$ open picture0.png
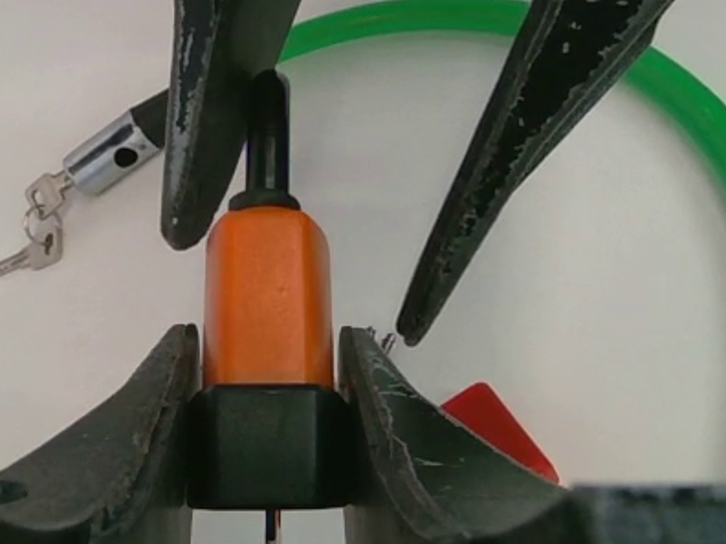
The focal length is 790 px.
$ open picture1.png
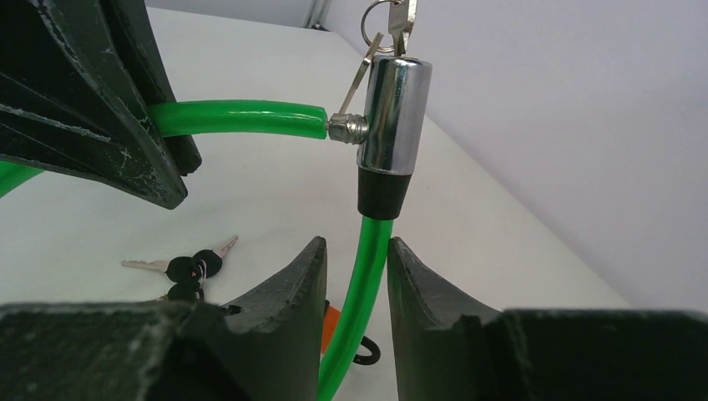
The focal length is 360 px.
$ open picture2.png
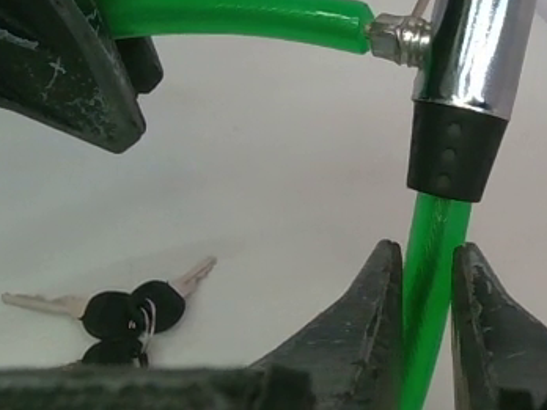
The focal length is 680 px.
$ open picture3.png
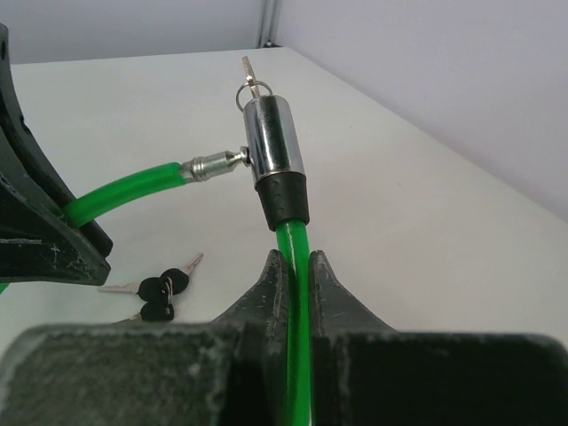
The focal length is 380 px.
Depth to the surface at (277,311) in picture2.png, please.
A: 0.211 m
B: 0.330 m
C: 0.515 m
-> B
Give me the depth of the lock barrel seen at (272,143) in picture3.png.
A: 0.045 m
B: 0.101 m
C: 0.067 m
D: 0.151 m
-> D
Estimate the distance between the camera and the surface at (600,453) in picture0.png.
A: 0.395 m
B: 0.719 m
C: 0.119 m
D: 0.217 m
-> D
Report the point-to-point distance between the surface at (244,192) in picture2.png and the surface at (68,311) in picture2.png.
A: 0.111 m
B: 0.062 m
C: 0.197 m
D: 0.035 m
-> A
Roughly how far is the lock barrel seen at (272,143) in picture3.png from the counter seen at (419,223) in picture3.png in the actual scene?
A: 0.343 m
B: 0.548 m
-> A
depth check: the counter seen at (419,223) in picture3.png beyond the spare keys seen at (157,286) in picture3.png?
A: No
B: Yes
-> B
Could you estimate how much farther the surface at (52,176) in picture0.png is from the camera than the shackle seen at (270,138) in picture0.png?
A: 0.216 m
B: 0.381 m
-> A
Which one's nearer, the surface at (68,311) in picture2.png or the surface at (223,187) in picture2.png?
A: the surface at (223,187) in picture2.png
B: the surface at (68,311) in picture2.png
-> B
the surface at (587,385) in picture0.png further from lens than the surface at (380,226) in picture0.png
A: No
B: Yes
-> A
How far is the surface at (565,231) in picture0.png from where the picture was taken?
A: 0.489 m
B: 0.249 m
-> B
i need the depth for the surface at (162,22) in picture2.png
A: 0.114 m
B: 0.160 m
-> B
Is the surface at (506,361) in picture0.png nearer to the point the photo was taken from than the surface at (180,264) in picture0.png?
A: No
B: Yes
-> B
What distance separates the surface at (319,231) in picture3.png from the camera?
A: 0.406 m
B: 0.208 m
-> A
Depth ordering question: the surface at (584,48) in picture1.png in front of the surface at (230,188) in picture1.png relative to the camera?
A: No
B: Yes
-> A
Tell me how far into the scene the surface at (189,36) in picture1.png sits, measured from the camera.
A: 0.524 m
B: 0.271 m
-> A
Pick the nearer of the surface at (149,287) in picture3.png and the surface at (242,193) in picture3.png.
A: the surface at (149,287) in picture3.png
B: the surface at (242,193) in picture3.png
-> A
